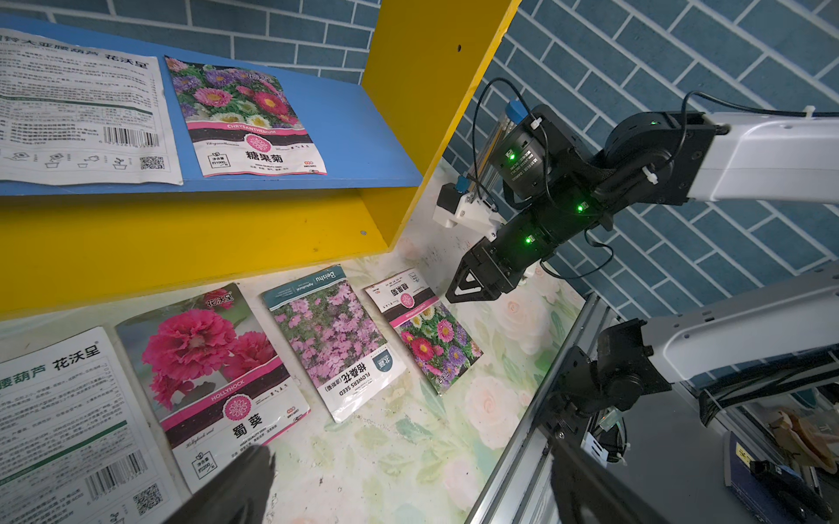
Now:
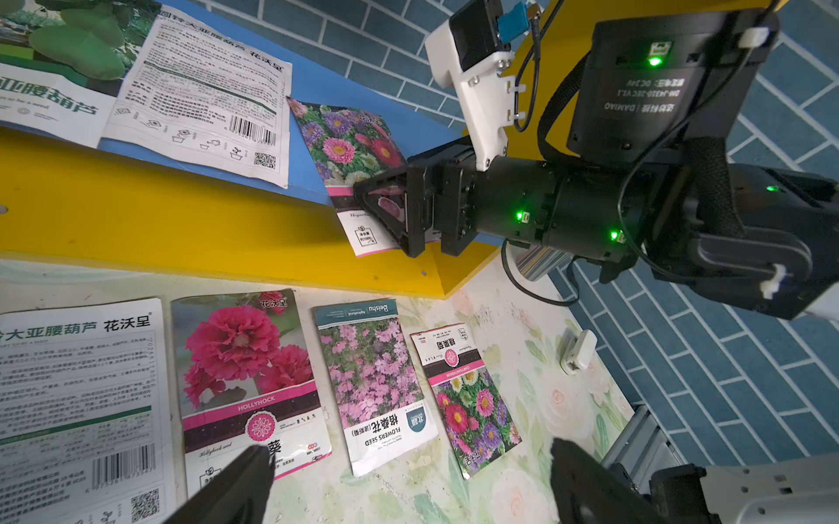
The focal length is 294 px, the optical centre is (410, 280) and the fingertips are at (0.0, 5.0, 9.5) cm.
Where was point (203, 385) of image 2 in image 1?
[171, 389]
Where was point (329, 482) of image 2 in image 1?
[315, 433]
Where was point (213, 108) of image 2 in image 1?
[81, 124]
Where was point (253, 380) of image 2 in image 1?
[219, 372]
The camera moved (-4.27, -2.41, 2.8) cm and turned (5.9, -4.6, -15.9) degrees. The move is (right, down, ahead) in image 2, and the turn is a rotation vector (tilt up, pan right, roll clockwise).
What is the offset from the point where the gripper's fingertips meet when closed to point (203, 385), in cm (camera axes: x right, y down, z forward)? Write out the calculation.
Same point in image 1: (171, 389)
Lens distortion: small
Corrected for the turn = (171, 389) rotated by (-5.9, 4.6, 15.9) degrees = (178, 351)
Parallax in y = 351 − 385 = -34 px
Pixels from centre = 351 − 280 = 71 px
Depth = (focal length × move down − pixels from centre × move ahead) ÷ parallax = (294 × (-2.41) − 71 × 2.8) ÷ (-34) = (-708.54 − 198.8) ÷ (-34) = -907.34 ÷ (-34) = 26.7 cm
Right of the camera ≈ -18.8 cm
Down from the camera ≈ 8.9 cm
From the fingertips = (right, down, depth) − fingertips = (-18.8, 8.9, 26.7) − (0.0, 5.0, 9.5) = (-18.8, 3.9, 17.2) cm
Between the fingers? no
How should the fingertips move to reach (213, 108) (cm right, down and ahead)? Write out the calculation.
Same point in image 1: (81, 124)
Lens distortion: small, but non-square pixels can throw off triangulation
Depth by eye ≈ 22.9 cm
Right of the camera ≈ -15.3 cm
Down from the camera ≈ -12.6 cm
From the fingertips = (right, down, depth) − fingertips = (-15.3, -12.6, 22.9) − (0.0, 5.0, 9.5) = (-15.3, -17.6, 13.4) cm
Between the fingers? no
